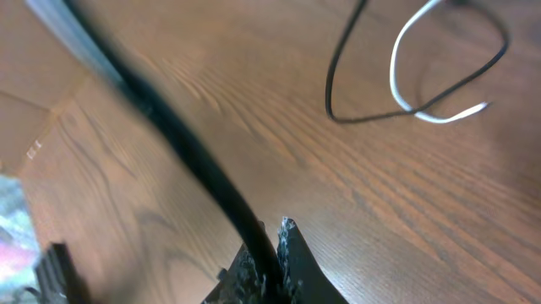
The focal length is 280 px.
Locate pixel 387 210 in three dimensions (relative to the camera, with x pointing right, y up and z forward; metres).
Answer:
(0.123, -0.062, 0.281)

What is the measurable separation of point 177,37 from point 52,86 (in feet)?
1.338

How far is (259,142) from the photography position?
38.8 centimetres

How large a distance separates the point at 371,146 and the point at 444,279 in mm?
144

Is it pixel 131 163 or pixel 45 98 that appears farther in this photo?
pixel 45 98

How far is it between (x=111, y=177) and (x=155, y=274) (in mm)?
231

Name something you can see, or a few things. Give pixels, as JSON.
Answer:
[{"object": "black cable", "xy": [173, 130]}]

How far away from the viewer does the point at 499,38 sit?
0.928 feet

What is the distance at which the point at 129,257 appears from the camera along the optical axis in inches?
17.27

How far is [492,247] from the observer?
23.2 centimetres

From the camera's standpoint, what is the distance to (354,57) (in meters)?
0.358

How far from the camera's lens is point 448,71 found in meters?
0.296

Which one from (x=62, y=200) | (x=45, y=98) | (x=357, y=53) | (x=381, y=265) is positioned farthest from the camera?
(x=45, y=98)

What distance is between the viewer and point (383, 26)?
13.88 inches

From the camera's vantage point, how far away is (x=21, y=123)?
71.4cm

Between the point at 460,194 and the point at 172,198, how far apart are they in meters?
0.381

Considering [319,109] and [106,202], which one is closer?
[319,109]

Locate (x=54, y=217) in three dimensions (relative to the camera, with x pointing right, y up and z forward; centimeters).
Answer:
(-46.3, -14.5, 58.8)
